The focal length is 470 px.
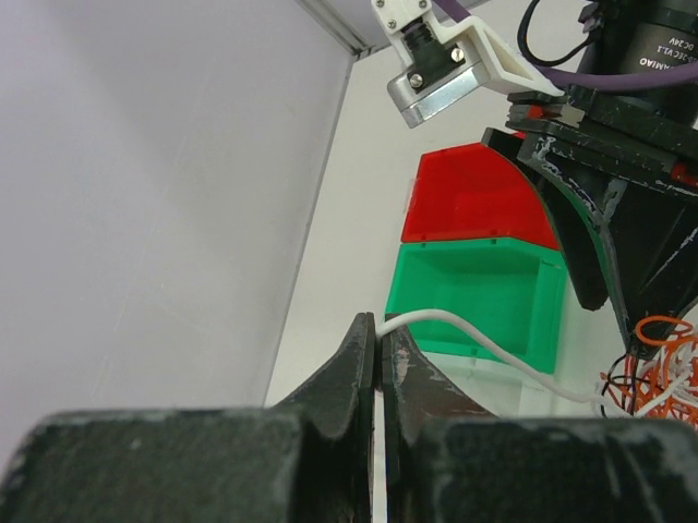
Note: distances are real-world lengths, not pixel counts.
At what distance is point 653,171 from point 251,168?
68.7cm

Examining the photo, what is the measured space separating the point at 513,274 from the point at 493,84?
1.159 ft

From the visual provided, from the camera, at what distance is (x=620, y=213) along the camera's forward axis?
0.610 ft

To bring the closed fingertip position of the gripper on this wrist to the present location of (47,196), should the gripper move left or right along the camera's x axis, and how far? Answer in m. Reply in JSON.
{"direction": "left", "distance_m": 0.369}

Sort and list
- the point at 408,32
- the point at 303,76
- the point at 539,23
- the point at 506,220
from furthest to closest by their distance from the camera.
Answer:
the point at 303,76 > the point at 539,23 > the point at 506,220 > the point at 408,32

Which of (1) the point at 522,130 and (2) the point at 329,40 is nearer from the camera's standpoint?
(1) the point at 522,130

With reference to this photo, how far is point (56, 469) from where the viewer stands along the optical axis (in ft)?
0.11

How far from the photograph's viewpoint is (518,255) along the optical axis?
0.46 m

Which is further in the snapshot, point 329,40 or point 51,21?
point 329,40

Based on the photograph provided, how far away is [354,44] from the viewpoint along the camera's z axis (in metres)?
0.96

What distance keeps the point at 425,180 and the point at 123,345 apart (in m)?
0.44

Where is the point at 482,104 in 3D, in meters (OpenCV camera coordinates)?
(0.188, -0.221, 0.648)

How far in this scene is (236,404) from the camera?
2.429 ft

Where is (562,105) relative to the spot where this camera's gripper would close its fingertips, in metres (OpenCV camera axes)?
(0.072, -0.080, 0.027)

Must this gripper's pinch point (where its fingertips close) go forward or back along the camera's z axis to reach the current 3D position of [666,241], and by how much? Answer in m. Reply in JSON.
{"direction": "forward", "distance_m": 0.040}

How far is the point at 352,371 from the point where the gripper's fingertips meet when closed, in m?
0.05

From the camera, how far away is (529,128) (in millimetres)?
186

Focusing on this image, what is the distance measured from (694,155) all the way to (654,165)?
26mm

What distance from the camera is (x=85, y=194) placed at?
0.62 metres

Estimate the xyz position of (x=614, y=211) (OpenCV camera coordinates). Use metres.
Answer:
(0.110, -0.021, 0.185)

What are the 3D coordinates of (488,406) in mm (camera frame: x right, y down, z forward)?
(144, 150, 474)

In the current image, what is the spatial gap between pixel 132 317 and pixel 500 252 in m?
0.48

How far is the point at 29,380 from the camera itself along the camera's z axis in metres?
0.56

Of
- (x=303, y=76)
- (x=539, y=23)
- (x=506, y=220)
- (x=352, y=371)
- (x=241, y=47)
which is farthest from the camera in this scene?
(x=303, y=76)

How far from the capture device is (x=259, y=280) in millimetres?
785

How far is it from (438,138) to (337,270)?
0.825ft

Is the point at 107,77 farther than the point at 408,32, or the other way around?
the point at 107,77
